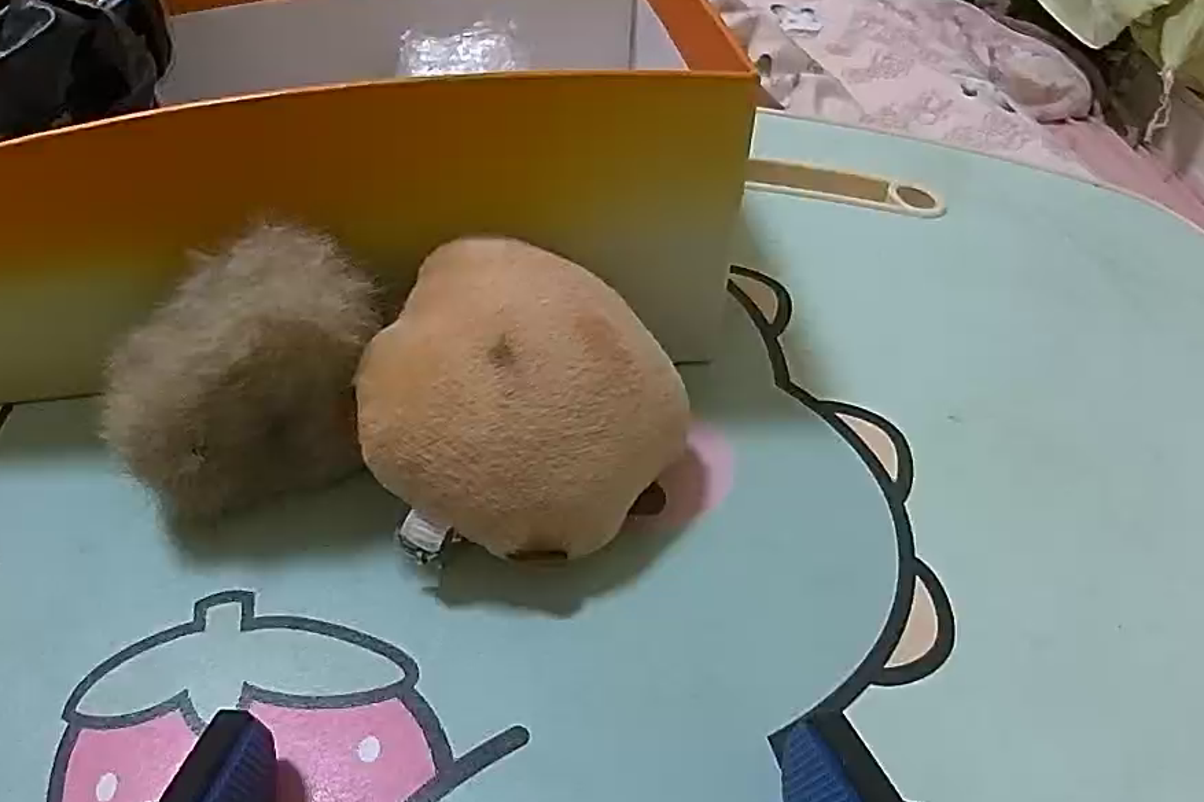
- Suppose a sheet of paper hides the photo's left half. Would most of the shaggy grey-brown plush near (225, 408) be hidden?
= yes
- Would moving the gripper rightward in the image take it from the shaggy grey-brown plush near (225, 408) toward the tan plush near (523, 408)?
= yes
